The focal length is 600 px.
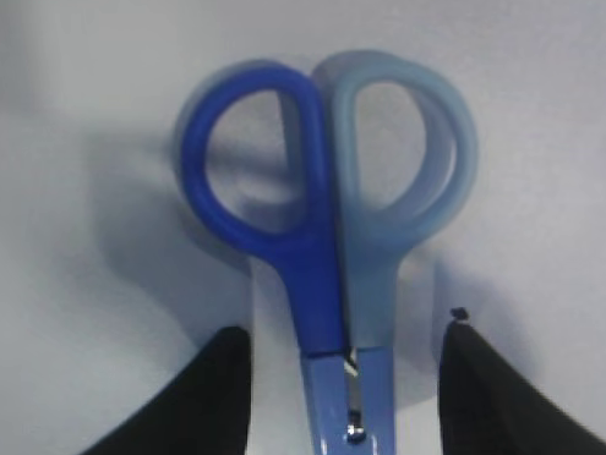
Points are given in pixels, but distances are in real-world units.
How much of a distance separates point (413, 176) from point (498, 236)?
0.022m

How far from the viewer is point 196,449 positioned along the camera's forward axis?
3.27 inches

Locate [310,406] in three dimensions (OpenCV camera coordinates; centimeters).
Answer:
(0.2, 3.6, 12.3)

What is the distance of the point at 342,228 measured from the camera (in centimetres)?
11.1

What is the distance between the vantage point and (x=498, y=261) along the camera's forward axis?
11.9cm

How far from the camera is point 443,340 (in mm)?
121

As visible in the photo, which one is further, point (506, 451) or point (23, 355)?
point (23, 355)

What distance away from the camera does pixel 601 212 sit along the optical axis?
0.118 meters

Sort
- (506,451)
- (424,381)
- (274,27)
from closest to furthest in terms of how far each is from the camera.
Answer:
1. (506,451)
2. (274,27)
3. (424,381)

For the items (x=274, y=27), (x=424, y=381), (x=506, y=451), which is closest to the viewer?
(x=506, y=451)

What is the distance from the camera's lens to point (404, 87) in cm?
10.8

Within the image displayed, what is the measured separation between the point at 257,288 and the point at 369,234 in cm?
2.4

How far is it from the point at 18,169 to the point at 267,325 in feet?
0.174

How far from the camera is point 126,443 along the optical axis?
8.0 centimetres

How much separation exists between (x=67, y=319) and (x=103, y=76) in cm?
4.6

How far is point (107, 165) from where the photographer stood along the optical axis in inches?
4.31

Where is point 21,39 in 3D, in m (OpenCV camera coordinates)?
(-0.047, -0.031, 0.103)

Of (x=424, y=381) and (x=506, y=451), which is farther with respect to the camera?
(x=424, y=381)

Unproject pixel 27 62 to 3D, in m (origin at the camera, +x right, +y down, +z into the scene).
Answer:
(-0.046, -0.028, 0.104)

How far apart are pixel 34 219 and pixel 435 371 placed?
83 millimetres

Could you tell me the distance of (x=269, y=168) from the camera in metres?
0.111

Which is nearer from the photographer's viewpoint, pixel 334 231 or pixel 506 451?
pixel 506 451

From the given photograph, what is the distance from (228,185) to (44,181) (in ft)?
0.105
